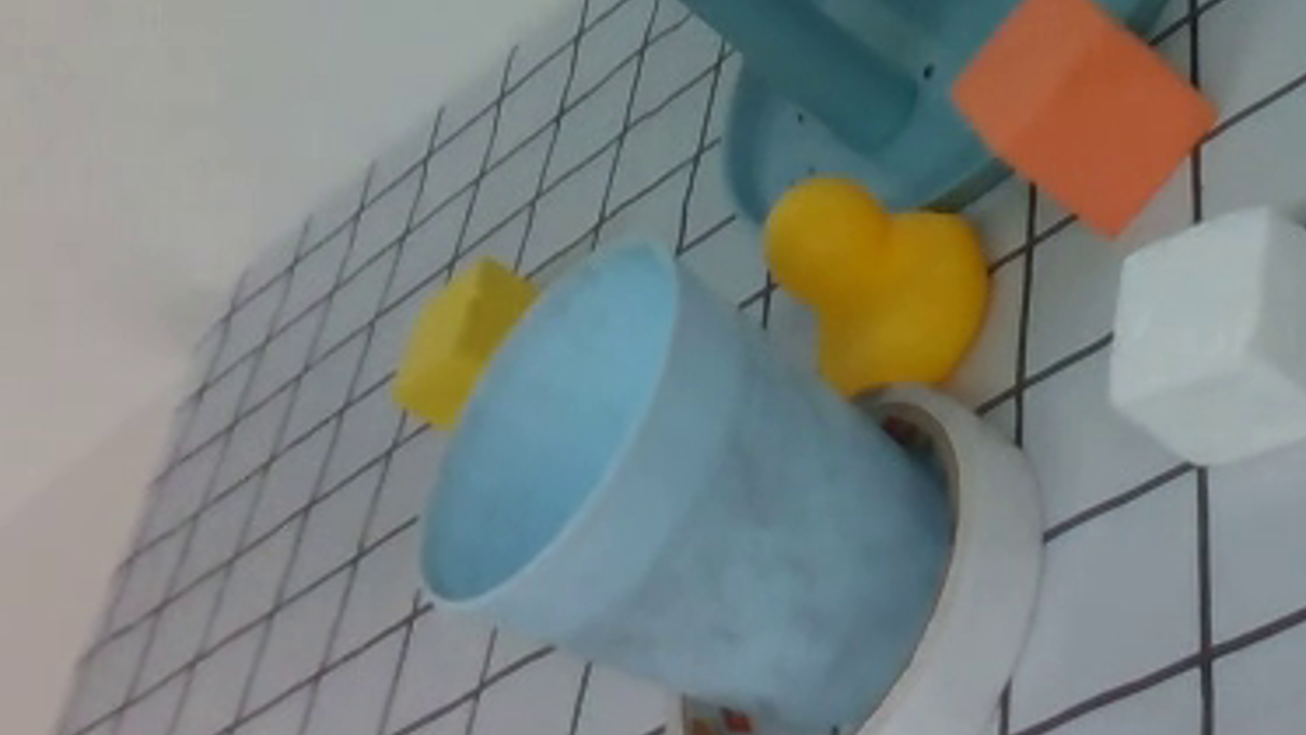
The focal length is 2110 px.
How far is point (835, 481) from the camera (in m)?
0.354
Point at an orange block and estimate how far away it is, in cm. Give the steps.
Location: (1066, 89)
Edges: (996, 35), (1165, 178)
Size in the image = sqrt((1165 - 996)^2 + (178 - 35)^2) = 221 px
True size ≈ 4.2 cm
Distance = focal length * true size / size in the image = 2110 * 4.2 / 221 = 40.1 cm
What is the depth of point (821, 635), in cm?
35.1
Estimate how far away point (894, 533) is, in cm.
35.9
